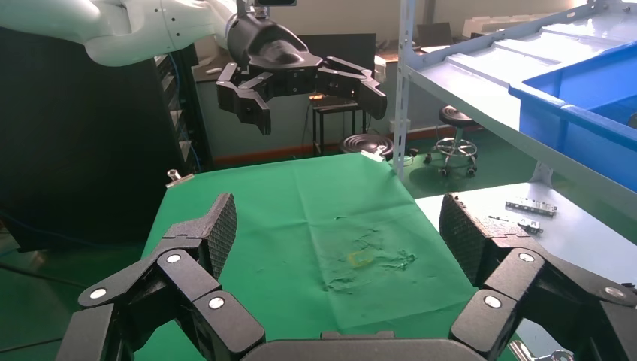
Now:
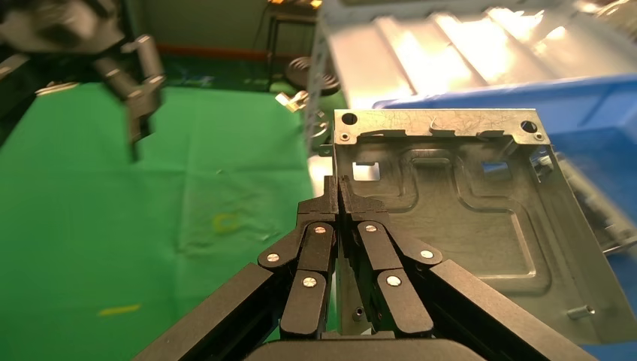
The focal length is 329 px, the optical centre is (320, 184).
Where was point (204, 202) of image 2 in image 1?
[333, 244]
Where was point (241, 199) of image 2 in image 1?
[365, 237]
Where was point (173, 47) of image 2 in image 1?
[230, 156]
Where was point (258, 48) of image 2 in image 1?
[307, 142]
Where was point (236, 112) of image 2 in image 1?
[330, 172]
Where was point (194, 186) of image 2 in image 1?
[319, 233]
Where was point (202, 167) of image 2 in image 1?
[320, 217]
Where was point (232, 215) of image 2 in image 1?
[362, 251]
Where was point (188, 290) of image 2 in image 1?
[349, 320]
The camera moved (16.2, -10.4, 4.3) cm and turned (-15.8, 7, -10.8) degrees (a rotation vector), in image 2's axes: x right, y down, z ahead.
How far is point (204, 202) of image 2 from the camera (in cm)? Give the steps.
In image 1: (333, 244)
Lens distortion: small
Corrected for the turn = (333, 244) rotated by (15.8, -7, 10.8) degrees = (290, 151)
Parallax in x = 290 − 204 = 86 px
Pixels from centre = 290 − 320 = -30 px
Depth = (focal length × move right − pixels from centre × move ahead) / parallax = (329 × 16.2 − (-30) × 4.3) / 86 = (5329.8 − (-129)) / 86 = 5458.8 / 86 = 63.5 cm
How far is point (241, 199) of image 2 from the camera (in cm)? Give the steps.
In image 1: (365, 237)
Lens distortion: small
Corrected for the turn = (365, 237) rotated by (15.8, -7, 10.8) degrees = (322, 150)
Parallax in x = 322 − 241 = 81 px
Pixels from centre = 322 − 320 = 2 px
Depth = (focal length × move right − pixels from centre × move ahead) / parallax = (329 × 16.2 − 2 × 4.3) / 81 = (5329.8 − 8.6) / 81 = 5321.2 / 81 = 65.7 cm
